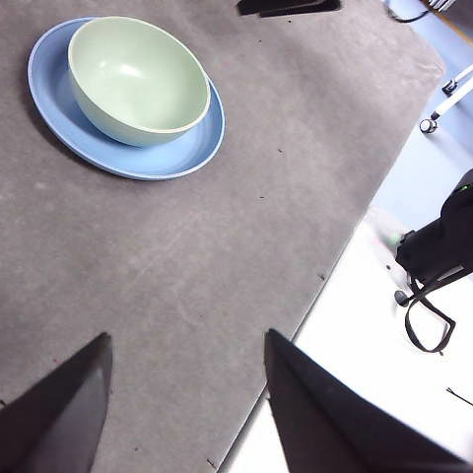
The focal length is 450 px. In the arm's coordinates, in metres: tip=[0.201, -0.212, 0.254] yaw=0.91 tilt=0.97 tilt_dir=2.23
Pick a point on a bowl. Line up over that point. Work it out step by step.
Bowl: pixel (138, 78)
Going straight down, the gripper lands at: (78, 453)
Gap right in the image ≈ 0.014 m
Gap up in the image ≈ 0.370 m
Image right, in the arm's axes = (cos(yaw), sin(yaw)) = (cos(0.91), sin(0.91)) = (0.614, 0.790)
Image up, in the arm's axes = (-sin(yaw), cos(yaw)) = (-0.790, 0.614)
Move = gap right × image right + gap up × image up = 0.014 × (0.614, 0.790) + 0.370 × (-0.790, 0.614) = (-0.284, 0.238) m
Goal = tip + move = (0.201, -0.212) + (-0.284, 0.238) = (-0.083, 0.026) m
Distance to move = √((-0.284)² + 0.238²) = 0.371 m
Lined up before the move (within 0.02 m)? 0.371 ≥ 0.02, so no
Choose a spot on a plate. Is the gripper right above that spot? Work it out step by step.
Plate: pixel (192, 148)
Going straight down, the gripper lands at: (78, 453)
Gap right in the image ≈ 0.078 m
Gap up in the image ≈ 0.290 m
Image right, in the arm's axes = (cos(yaw), sin(yaw)) = (cos(0.91), sin(0.91)) = (0.614, 0.790)
Image up, in the arm's axes = (-sin(yaw), cos(yaw)) = (-0.790, 0.614)
Move = gap right × image right + gap up × image up = 0.078 × (0.614, 0.790) + 0.290 × (-0.790, 0.614) = (-0.181, 0.240) m
Goal = tip + move = (0.201, -0.212) + (-0.181, 0.240) = (0.020, 0.028) m
Distance to move = √((-0.181)² + 0.240²) = 0.301 m
Lined up (within 0.02 m)? 0.301 ≥ 0.02, so no
